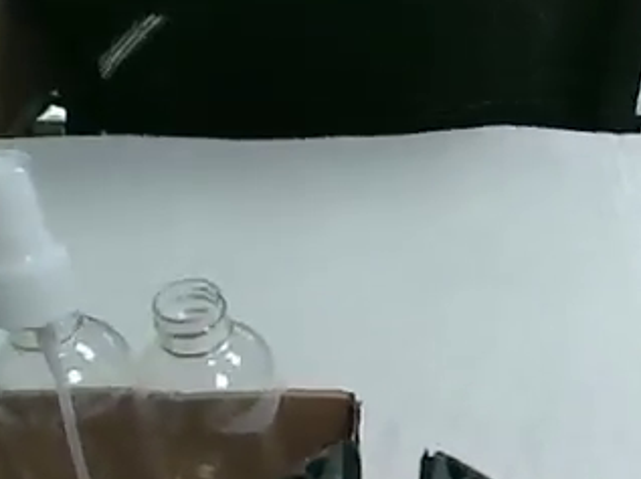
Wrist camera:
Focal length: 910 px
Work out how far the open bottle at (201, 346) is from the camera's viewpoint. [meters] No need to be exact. 0.24 meters
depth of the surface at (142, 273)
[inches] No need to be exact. 17 inches
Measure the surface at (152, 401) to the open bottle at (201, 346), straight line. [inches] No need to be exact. 1 inch
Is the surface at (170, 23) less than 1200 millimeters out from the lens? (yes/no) yes
